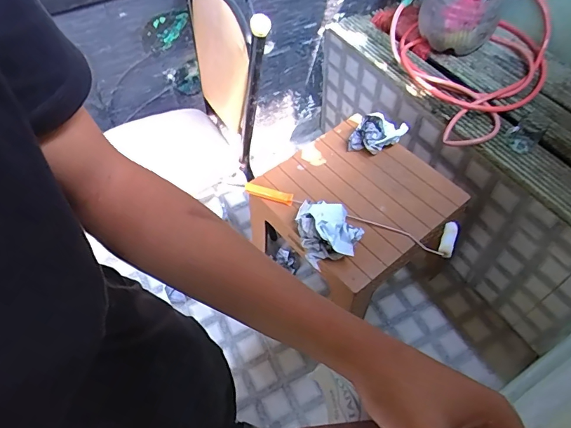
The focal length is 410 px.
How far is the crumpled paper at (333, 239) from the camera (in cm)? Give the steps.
Edge pixels: (319, 201), (319, 270)
Physical size ~ 17.6 cm
Apparent size = 270 - 201 = 69 px
Depth = focal length * physical size / apparent size = 410 * 17.6 / 69 = 104.6 cm
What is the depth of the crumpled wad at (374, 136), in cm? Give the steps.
Edge pixels: (352, 132), (407, 132)
Physical size ~ 16.3 cm
Apparent size = 407 - 352 = 55 px
Depth = focal length * physical size / apparent size = 410 * 16.3 / 55 = 121.5 cm
